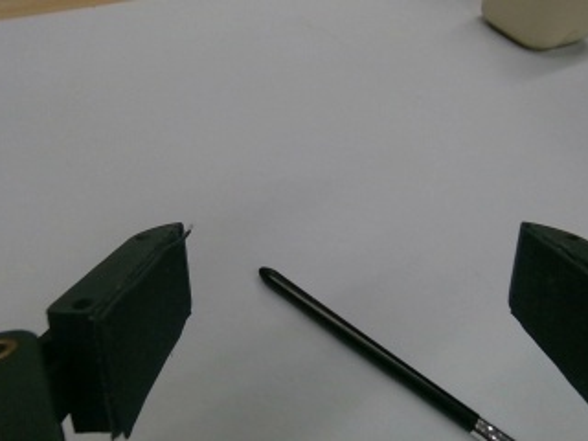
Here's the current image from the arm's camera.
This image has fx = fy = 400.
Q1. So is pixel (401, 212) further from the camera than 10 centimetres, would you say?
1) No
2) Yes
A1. 2

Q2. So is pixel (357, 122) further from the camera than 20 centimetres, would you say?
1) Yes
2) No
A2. 1

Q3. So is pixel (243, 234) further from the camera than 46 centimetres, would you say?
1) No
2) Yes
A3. 1

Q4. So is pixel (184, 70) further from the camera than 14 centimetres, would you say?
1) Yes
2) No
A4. 1

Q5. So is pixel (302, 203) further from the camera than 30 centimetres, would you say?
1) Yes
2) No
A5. 2

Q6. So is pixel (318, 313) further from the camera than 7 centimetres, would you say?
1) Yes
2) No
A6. 1

